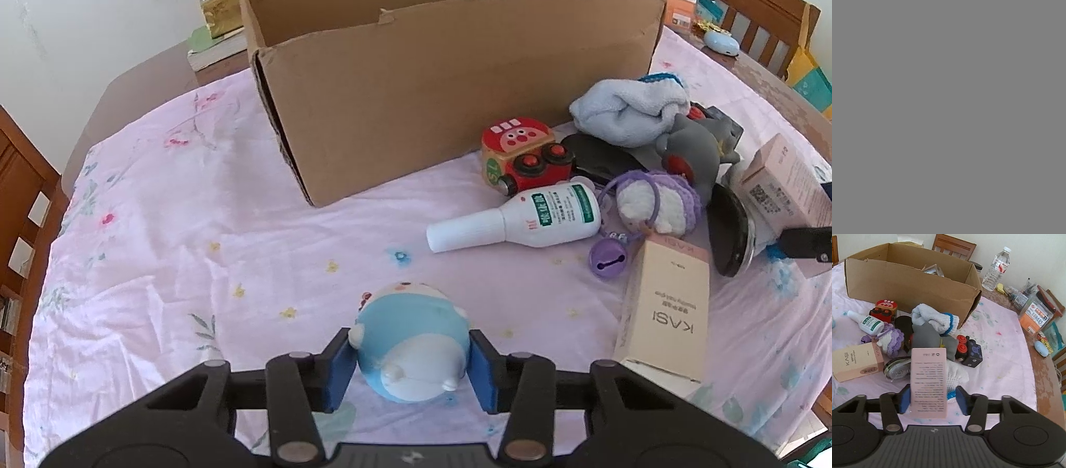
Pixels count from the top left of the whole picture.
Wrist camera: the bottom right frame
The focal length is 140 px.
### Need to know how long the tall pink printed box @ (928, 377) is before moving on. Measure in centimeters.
6.9 cm

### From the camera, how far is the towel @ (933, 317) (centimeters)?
21.5 cm

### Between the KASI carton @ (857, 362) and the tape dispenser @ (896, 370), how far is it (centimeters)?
5.8 cm

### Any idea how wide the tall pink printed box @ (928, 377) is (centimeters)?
3.4 cm

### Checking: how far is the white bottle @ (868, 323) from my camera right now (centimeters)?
21.8 cm

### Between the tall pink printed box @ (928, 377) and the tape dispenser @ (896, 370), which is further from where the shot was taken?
The tape dispenser

